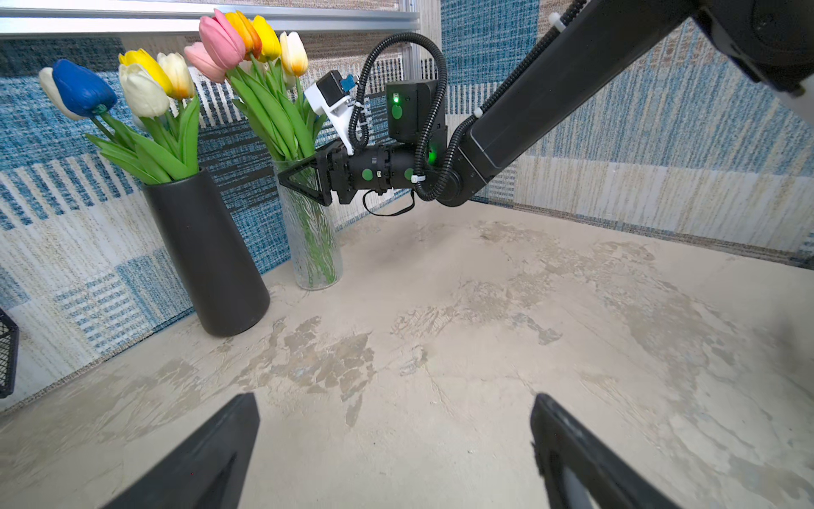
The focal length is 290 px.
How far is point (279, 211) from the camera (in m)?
0.588
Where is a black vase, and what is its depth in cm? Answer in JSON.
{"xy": [202, 237], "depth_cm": 35.4}
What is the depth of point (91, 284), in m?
0.408
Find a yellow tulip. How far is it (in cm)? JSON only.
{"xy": [261, 25], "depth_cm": 33.2}
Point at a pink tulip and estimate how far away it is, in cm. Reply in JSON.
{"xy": [221, 39], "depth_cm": 30.2}
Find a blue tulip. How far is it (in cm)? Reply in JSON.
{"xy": [89, 96], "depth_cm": 25.5}
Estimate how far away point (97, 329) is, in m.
0.421
